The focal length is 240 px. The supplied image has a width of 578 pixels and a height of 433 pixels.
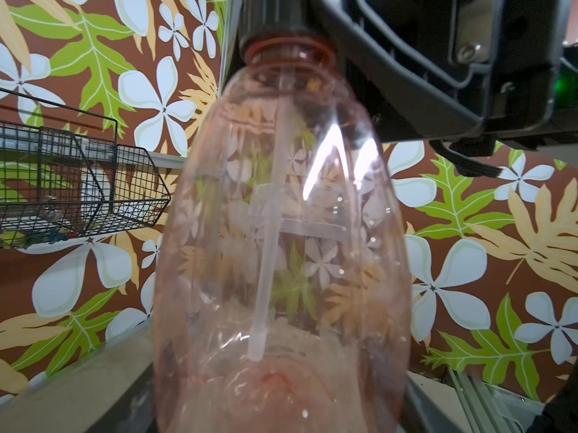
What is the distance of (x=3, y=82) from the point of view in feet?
0.99

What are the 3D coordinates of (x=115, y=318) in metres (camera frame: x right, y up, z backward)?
(-0.406, -0.222, -0.540)

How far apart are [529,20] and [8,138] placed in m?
0.50

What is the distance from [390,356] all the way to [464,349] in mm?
728

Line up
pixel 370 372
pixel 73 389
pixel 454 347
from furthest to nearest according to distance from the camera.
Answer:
pixel 454 347
pixel 73 389
pixel 370 372

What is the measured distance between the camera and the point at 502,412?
1.753 ft

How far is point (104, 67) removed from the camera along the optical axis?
419 millimetres

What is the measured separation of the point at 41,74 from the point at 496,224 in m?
0.89

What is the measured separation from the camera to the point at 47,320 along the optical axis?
1.347 ft

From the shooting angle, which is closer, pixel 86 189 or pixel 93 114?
pixel 93 114

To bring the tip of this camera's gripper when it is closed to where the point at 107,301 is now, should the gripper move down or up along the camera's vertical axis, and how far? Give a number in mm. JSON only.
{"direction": "down", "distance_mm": 128}

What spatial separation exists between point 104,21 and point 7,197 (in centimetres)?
31.9

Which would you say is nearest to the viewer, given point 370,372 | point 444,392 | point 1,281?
point 370,372

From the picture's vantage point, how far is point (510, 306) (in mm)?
578

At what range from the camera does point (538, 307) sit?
56.3 cm

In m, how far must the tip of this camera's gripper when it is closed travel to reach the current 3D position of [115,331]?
0.64

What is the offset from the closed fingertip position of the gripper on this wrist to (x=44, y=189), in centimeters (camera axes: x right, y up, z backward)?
(-39.5, 9.1, -27.4)

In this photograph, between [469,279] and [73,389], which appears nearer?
[73,389]

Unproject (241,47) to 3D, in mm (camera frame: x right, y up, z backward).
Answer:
(-16, 54, -81)

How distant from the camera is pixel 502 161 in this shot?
551 mm

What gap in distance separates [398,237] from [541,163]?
0.67m

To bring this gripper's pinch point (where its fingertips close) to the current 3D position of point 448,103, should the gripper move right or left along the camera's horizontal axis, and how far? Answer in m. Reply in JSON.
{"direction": "right", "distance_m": 0.058}

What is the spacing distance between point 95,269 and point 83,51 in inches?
14.86

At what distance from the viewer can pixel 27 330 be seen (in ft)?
1.26

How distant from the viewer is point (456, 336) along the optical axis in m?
0.62

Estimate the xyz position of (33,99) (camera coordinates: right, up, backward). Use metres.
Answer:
(-0.348, 0.150, -0.306)

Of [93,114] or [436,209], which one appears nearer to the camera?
[93,114]
